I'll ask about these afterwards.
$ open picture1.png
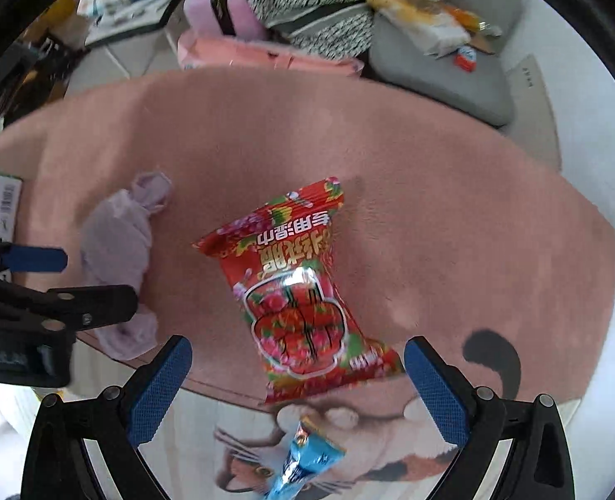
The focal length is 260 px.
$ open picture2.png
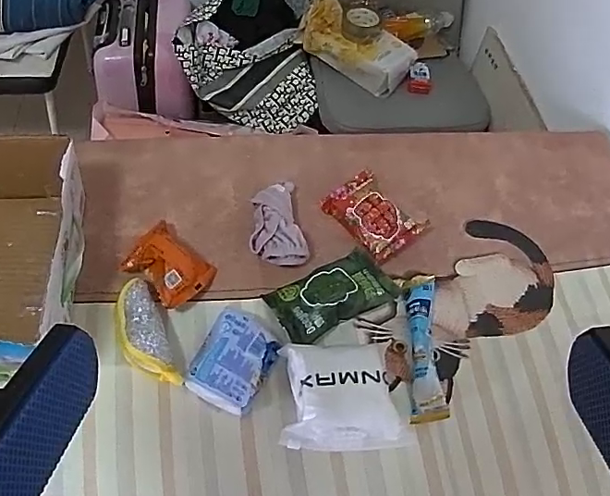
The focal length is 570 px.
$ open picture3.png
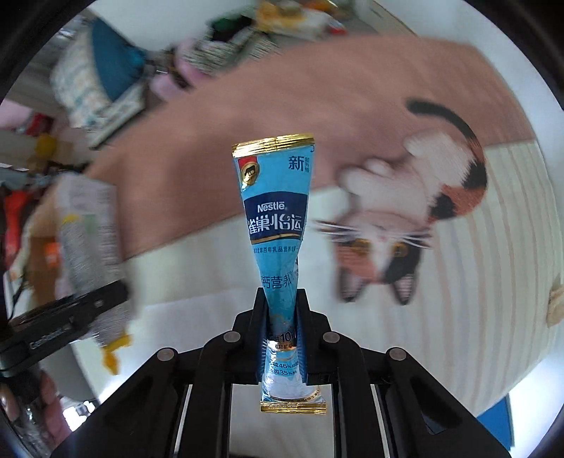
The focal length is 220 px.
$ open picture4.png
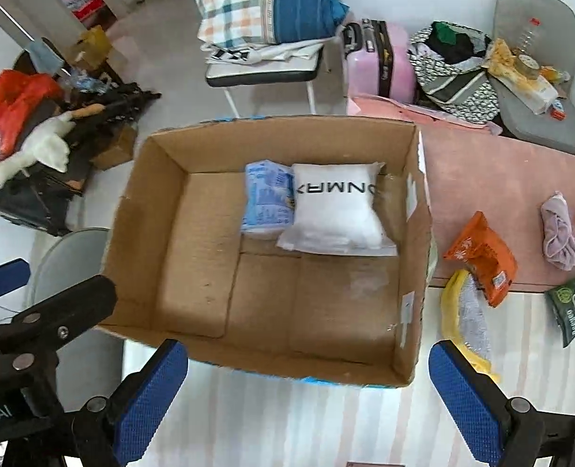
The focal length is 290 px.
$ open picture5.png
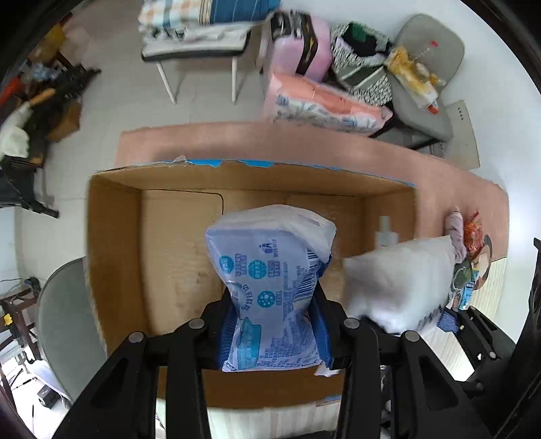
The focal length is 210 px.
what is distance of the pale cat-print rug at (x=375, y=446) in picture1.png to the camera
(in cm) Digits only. 15.7
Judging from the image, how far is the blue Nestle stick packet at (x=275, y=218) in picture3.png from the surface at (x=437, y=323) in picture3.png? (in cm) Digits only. 23.2
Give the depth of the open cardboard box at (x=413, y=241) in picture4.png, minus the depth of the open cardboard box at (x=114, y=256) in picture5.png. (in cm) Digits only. 8.2
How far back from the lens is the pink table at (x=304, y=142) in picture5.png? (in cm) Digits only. 27.7
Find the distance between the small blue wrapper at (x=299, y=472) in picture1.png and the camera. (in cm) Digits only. 15.4
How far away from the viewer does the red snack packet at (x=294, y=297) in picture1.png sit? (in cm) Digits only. 14.2
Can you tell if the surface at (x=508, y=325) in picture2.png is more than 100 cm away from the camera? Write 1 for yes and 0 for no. 0
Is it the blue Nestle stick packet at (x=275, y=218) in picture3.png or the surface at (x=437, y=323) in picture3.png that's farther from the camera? surface at (x=437, y=323) in picture3.png
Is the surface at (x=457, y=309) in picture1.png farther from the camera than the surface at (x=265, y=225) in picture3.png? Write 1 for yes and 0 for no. 1
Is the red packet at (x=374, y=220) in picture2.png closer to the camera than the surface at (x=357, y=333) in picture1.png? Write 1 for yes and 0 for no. 0
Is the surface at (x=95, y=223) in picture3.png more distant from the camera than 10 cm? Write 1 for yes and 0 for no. 1
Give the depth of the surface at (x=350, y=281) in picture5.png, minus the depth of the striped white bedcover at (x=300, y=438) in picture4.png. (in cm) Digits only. -17.9
